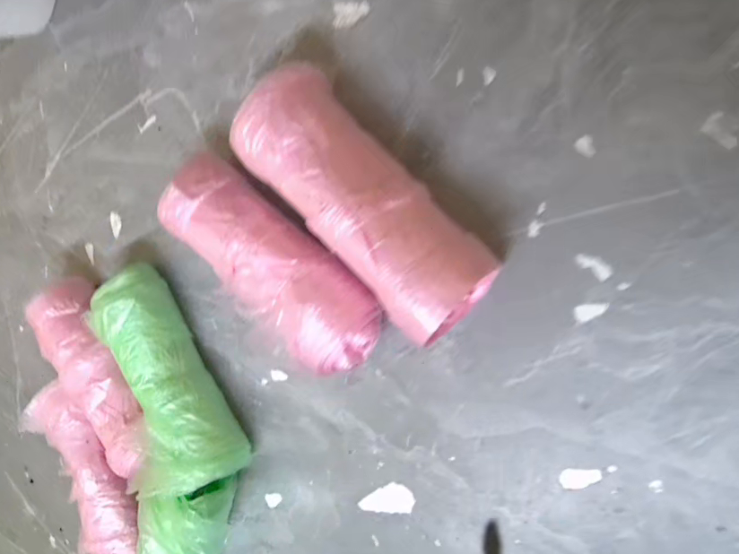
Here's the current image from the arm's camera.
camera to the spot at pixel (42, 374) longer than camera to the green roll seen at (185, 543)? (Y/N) Y
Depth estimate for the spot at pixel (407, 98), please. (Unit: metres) About 0.223 m
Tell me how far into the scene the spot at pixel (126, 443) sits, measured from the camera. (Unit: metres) About 0.282 m
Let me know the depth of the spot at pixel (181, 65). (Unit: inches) About 10.6 in
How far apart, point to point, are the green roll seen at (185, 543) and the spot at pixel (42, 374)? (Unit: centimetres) About 17.3 cm
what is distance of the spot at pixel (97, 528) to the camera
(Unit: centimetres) About 30.5 cm
